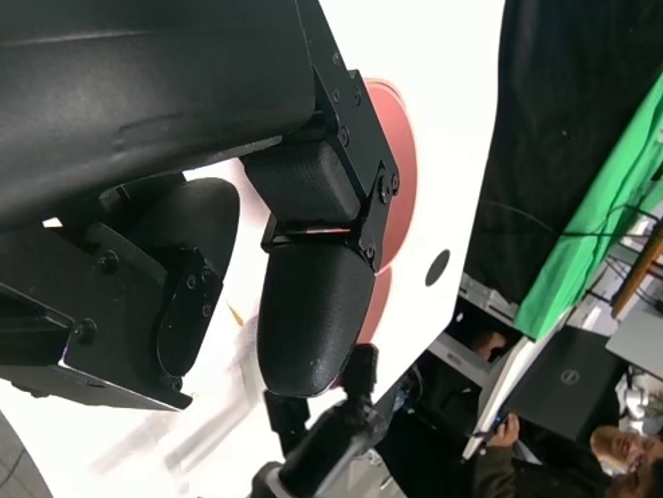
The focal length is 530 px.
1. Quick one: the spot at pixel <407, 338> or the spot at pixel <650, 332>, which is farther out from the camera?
spot at pixel <650, 332>
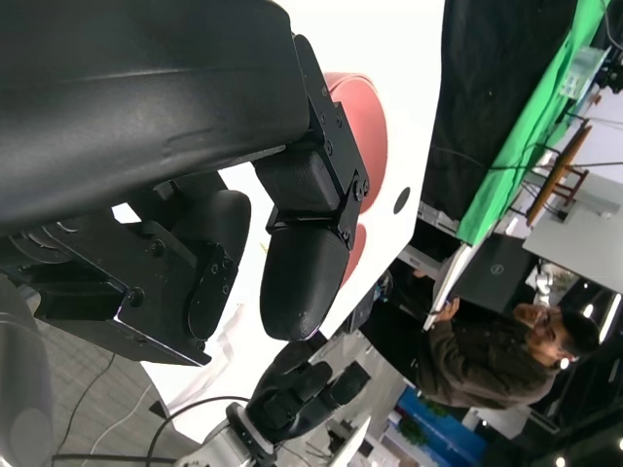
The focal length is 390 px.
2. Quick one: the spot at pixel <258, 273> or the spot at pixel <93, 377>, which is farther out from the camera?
spot at pixel <93, 377>
